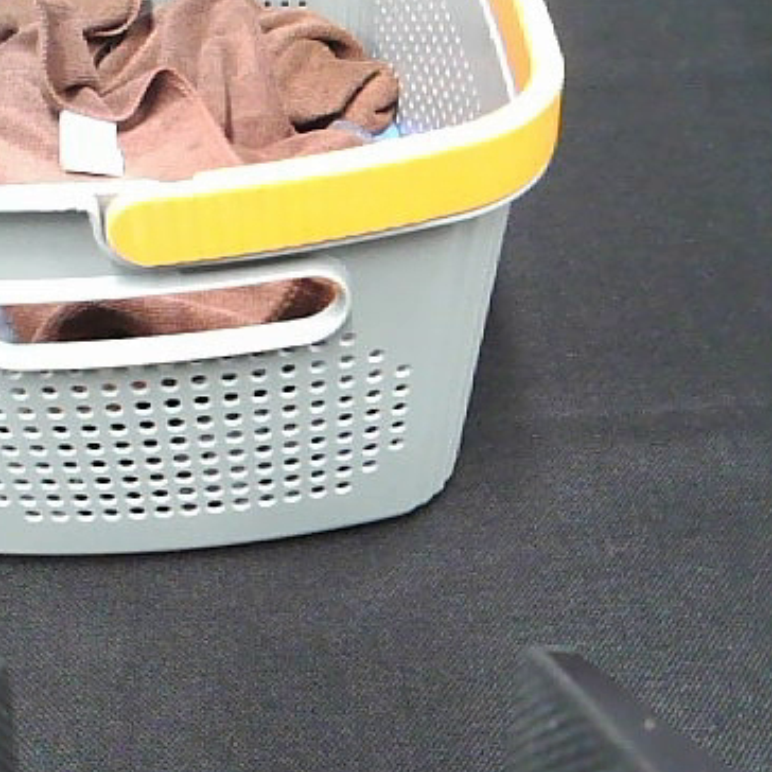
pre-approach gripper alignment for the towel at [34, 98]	left by 9.6 centimeters, up by 5.3 centimeters
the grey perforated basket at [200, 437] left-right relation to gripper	left
